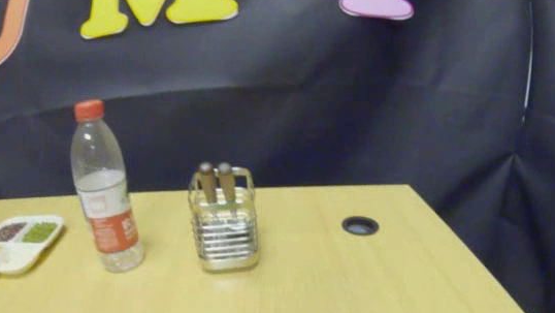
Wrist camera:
which nearer the surface at [130, 103] vs the table located at [386, 302] ... the table located at [386, 302]
the surface at [53, 95] depth ... 64.8 cm
deeper of the surface at [297, 89] and the surface at [223, 177] ... the surface at [297, 89]
sensor-to-surface at [54, 181] distance ... 69.7 cm
more remote of the surface at [220, 87] and the surface at [355, 258] ... the surface at [220, 87]
Euclidean distance the table located at [386, 302] to the surface at [355, 258] ... 9.6 cm
distance from the surface at [220, 87] to the surface at [54, 181] ... 48.9 cm
